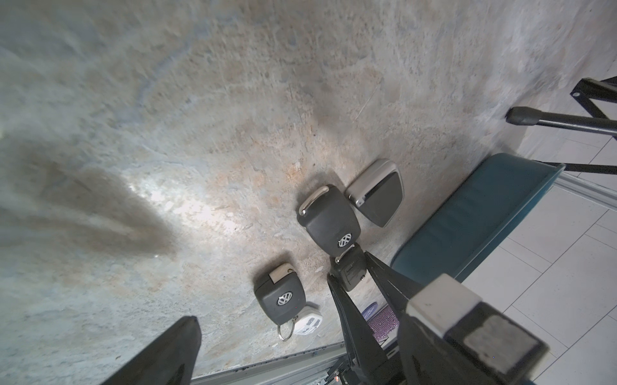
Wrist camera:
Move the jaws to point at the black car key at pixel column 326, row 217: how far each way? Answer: You'd go 1.6 cm right and 2.0 cm up.
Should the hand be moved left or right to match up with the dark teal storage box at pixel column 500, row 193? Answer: From what I can see, right.
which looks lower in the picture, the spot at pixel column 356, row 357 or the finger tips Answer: The spot at pixel column 356, row 357 is lower in the picture.
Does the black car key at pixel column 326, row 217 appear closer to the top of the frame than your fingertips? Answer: Yes.
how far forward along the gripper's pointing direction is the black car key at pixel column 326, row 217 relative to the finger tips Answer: 5.2 cm.
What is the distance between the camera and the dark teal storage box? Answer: Maybe 25.7 cm.
